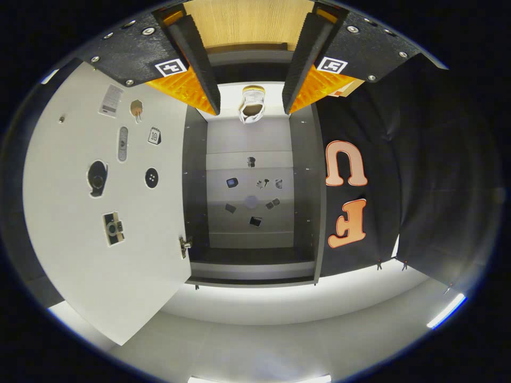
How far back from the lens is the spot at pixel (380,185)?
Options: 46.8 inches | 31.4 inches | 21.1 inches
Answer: 31.4 inches
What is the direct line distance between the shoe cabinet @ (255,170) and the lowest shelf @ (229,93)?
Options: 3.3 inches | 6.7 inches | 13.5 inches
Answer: 13.5 inches
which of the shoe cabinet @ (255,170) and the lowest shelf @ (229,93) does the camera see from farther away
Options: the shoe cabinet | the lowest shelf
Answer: the shoe cabinet
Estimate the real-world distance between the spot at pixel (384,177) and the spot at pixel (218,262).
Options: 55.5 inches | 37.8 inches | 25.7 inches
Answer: 37.8 inches
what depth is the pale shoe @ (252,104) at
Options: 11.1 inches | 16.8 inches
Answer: 16.8 inches
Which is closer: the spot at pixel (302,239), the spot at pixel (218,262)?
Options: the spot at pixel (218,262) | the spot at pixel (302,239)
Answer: the spot at pixel (218,262)
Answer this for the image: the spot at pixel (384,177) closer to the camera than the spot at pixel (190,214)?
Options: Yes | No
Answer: No
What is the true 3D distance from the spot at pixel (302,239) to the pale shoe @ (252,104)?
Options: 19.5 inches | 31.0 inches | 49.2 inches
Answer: 19.5 inches
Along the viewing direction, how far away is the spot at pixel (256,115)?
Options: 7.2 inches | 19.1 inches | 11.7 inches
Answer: 19.1 inches
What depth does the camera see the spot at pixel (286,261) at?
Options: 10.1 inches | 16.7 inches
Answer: 16.7 inches
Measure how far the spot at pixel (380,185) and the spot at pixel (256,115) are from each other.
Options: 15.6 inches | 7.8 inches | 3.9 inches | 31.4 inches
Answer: 31.4 inches
